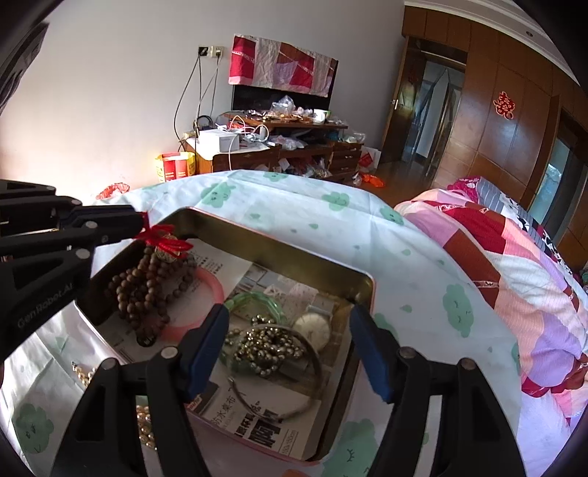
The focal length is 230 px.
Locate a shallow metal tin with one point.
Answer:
(279, 244)

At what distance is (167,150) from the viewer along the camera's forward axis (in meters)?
1.22

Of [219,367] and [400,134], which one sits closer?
[219,367]

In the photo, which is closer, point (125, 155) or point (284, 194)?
point (284, 194)

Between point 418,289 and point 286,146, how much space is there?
1.29m

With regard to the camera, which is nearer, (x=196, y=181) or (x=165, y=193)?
(x=165, y=193)

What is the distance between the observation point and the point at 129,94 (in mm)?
814

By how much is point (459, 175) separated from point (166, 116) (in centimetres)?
301.0

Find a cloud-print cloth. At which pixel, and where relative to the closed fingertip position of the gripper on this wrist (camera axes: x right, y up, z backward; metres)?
(331,217), offset (0.060, 0.082, -0.177)

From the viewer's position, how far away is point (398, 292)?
8.53 inches

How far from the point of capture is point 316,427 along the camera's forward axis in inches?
4.46

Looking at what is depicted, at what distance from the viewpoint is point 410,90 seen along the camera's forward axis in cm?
228.9

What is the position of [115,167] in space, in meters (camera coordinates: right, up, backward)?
(-1.070, 0.514, -1.035)

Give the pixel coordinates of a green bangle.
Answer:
[257, 301]

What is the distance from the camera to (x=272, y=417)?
11.7 cm

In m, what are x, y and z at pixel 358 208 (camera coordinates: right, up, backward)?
(0.110, 0.065, -0.333)

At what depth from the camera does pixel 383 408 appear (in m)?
0.13

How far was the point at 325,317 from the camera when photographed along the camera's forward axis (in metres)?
0.16

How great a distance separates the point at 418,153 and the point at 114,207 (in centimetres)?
507.6

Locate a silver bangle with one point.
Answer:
[294,402]

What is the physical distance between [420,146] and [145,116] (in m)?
4.74

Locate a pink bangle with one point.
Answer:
[213, 290]

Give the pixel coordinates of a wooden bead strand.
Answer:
[147, 290]
